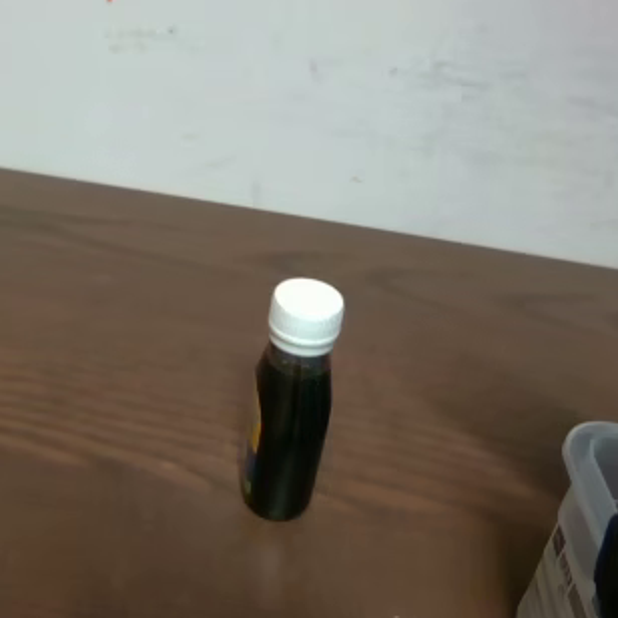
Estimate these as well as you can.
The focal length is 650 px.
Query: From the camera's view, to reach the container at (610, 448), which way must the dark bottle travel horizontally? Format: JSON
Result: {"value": "right"}
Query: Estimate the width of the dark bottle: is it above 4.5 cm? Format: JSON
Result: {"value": false}
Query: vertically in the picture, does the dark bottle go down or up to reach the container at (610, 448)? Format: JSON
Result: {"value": "down"}
